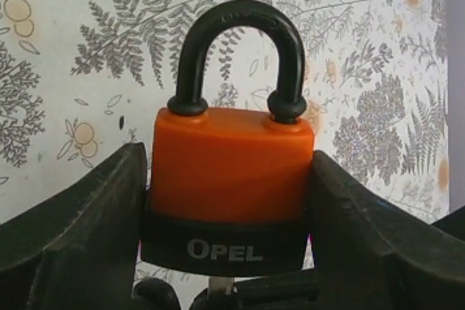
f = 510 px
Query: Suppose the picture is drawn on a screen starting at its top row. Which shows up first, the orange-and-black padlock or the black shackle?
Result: the black shackle
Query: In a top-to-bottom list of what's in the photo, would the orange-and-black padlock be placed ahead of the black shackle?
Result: no
